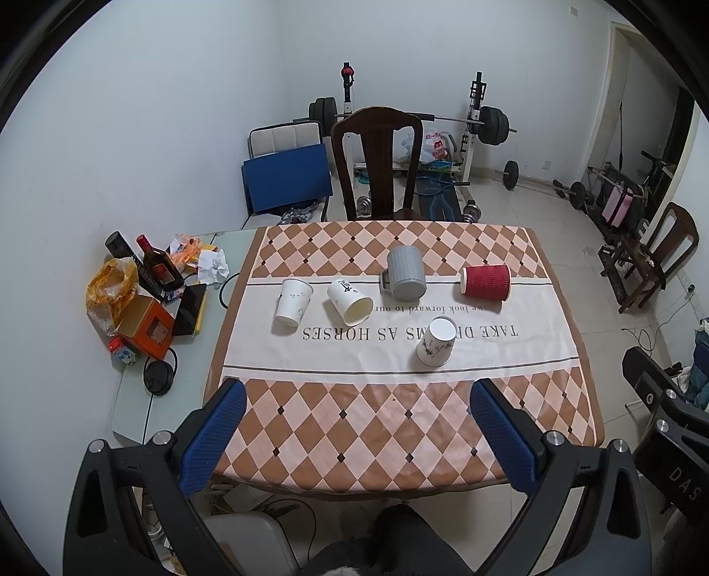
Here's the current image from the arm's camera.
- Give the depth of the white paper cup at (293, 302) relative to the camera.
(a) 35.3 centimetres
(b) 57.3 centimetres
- (b)
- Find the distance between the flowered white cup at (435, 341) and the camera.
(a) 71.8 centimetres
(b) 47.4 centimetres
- (b)
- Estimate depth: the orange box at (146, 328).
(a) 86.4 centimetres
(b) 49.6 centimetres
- (b)
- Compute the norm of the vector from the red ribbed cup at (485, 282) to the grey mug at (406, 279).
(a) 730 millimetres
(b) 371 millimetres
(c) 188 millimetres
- (c)
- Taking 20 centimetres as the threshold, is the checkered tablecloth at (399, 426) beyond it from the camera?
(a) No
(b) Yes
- (b)
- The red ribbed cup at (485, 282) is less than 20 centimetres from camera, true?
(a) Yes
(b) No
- (b)
